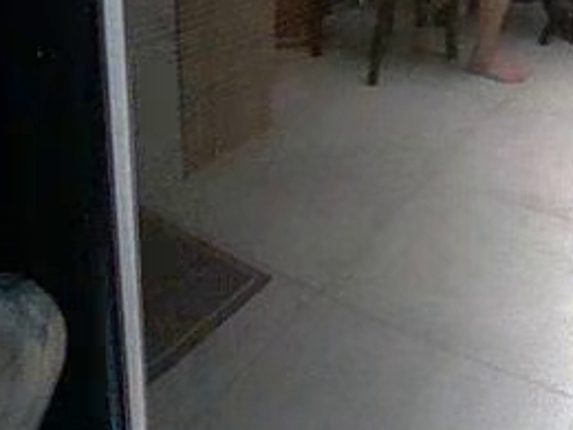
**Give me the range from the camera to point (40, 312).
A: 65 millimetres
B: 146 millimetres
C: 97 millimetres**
C: 97 millimetres

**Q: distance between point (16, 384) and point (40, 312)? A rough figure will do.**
11 millimetres

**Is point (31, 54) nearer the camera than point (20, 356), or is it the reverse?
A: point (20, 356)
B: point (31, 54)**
A: point (20, 356)

